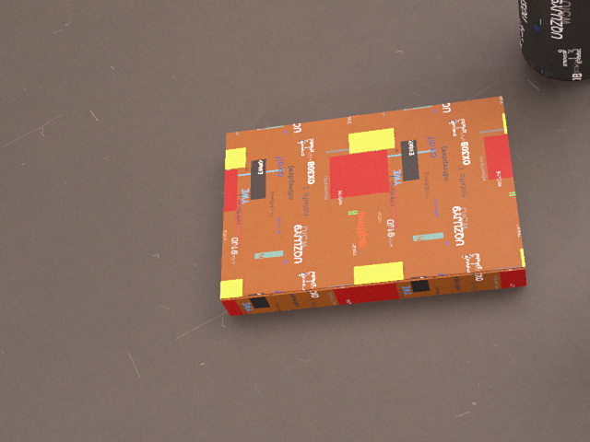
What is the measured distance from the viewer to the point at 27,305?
26.39 inches

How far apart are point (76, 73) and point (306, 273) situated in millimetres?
268

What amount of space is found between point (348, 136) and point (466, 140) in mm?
74

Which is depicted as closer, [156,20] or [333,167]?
[333,167]

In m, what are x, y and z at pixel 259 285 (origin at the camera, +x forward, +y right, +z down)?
(0.614, -0.021, 0.038)

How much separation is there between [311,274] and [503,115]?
15.6 centimetres

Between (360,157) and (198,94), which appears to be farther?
(198,94)

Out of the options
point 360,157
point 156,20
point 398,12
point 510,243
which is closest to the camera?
point 510,243

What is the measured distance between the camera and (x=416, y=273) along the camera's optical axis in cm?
59.6

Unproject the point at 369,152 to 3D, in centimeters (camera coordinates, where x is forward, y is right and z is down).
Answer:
(64.6, 4.6, -4.3)

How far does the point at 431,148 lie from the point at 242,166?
0.120 meters

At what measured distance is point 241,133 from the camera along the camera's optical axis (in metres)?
0.675

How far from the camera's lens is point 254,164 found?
660mm

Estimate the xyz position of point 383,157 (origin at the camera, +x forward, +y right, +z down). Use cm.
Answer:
(64.1, 5.4, -3.9)

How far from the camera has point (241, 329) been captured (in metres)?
0.627

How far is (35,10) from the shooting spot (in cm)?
81.0

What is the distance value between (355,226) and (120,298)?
0.519ft

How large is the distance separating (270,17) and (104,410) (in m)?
0.307

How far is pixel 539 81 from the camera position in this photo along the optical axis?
672mm

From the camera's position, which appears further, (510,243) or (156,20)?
(156,20)

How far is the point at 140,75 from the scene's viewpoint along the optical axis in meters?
0.750

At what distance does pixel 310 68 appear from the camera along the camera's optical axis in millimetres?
719

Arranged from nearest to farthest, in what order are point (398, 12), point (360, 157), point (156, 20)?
point (360, 157)
point (398, 12)
point (156, 20)
